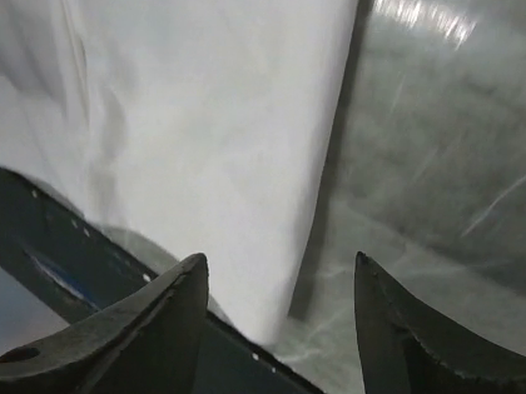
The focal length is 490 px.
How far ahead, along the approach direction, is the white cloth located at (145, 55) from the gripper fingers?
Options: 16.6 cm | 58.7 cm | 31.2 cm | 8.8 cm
8.8 cm
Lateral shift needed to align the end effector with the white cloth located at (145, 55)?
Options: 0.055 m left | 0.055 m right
0.055 m left
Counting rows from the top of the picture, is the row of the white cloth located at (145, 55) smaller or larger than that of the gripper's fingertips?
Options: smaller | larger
smaller
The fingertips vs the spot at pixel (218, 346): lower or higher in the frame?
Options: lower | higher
higher
